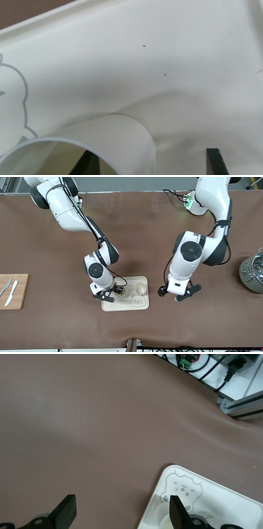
The camera is separated from the tray at 174,34 by 0.187 m.
From the hand's current position, the tray at 174,34 is to the right.
